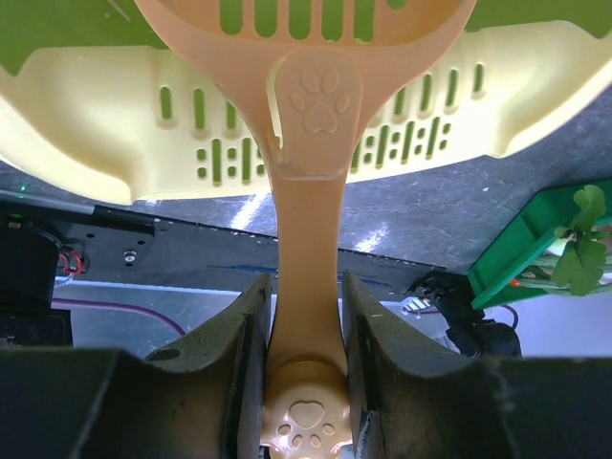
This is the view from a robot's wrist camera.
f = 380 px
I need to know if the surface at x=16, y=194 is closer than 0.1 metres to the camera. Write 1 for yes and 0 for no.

0

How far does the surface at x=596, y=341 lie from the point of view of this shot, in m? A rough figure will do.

0.72 metres or so.

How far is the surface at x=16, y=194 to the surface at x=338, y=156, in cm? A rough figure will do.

They're about 28 centimetres apart.

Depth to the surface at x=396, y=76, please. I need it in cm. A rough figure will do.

I'd estimate 10 centimetres.

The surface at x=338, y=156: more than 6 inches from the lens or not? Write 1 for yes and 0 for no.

0

